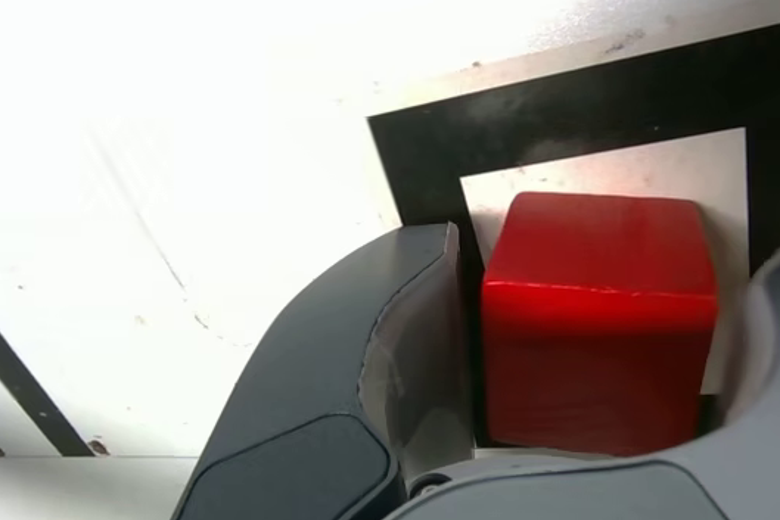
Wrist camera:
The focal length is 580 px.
Q1. Determine whether the red cube seen at (x=597, y=314) is wider than 0.09 metres.
(a) Yes
(b) No
A1. b

